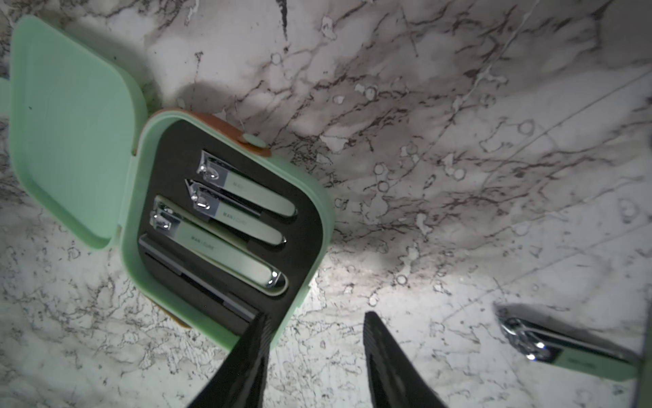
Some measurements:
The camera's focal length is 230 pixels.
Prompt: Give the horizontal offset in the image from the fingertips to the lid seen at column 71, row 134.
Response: left by 163 mm

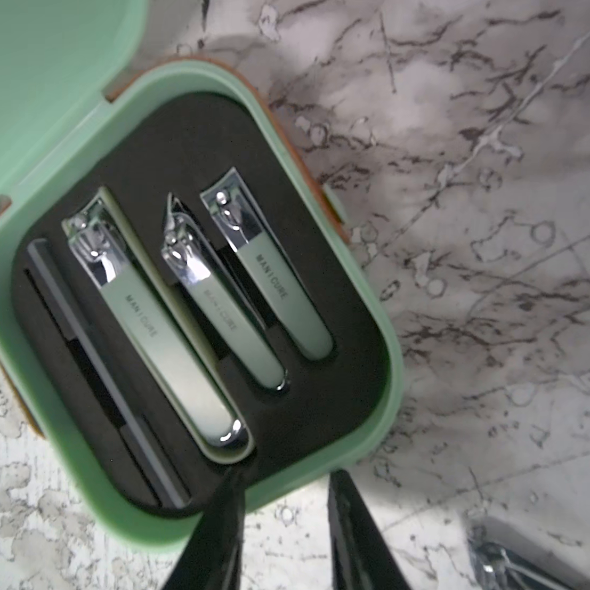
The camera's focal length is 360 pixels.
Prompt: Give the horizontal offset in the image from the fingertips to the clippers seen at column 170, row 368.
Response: left by 36 mm

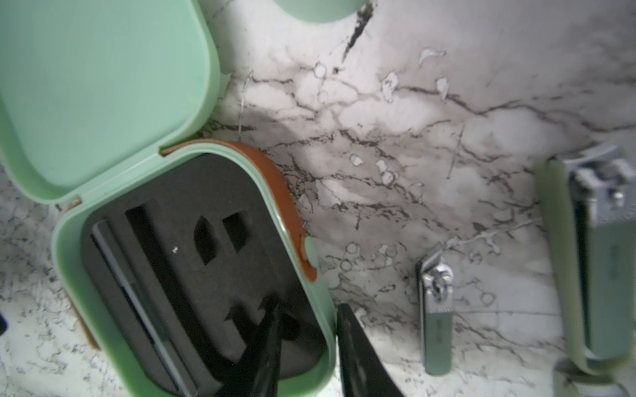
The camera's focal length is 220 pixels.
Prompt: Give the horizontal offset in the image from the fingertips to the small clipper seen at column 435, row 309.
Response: right by 49 mm

